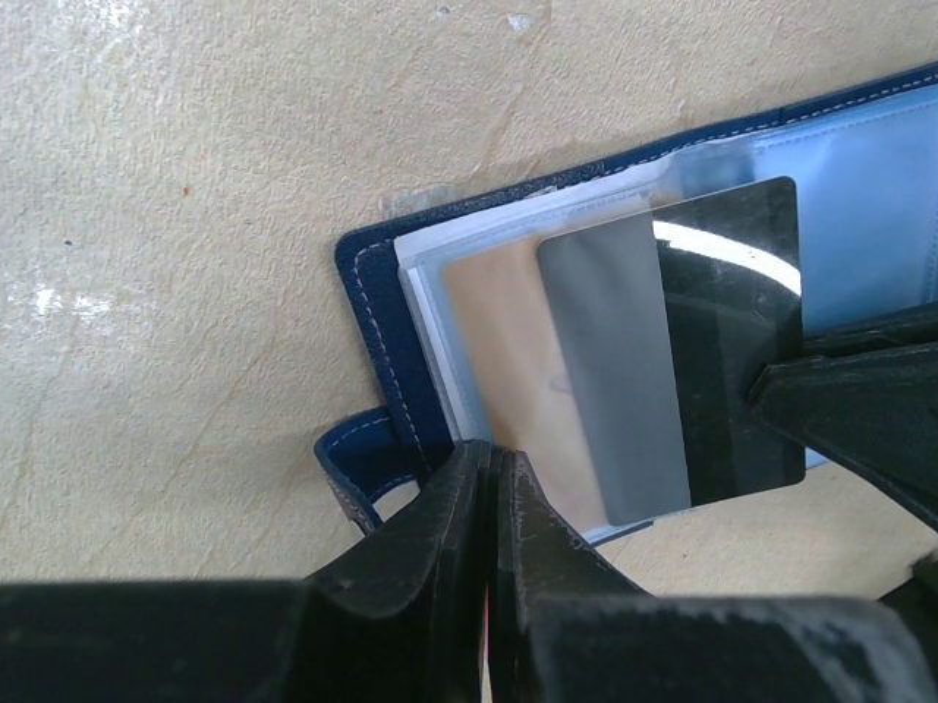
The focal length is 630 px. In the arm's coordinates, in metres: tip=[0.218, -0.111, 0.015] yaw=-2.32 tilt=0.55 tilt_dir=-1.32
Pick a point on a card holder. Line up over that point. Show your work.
Card holder: pixel (389, 445)
Spot straight below the gripper: (483, 441)
Gap right in the picture: about -0.023 m
Gap up in the picture: about 0.004 m
Picture right, in the arm's axes = (cos(yaw), sin(yaw)) = (cos(-2.32), sin(-2.32)) = (-0.681, -0.732)
Picture up, in the arm's axes = (-sin(yaw), cos(yaw)) = (0.732, -0.681)
Move = gap right * picture right + gap up * picture up = -0.023 * (-0.681, -0.732) + 0.004 * (0.732, -0.681) = (0.019, 0.014) m
Goal = tip + move = (0.218, -0.111) + (0.019, 0.014) = (0.237, -0.097) m
Length of the move = sqrt(0.019^2 + 0.014^2) = 0.024 m
Lined up already (within 0.02 m)? 0.024 >= 0.02, so no
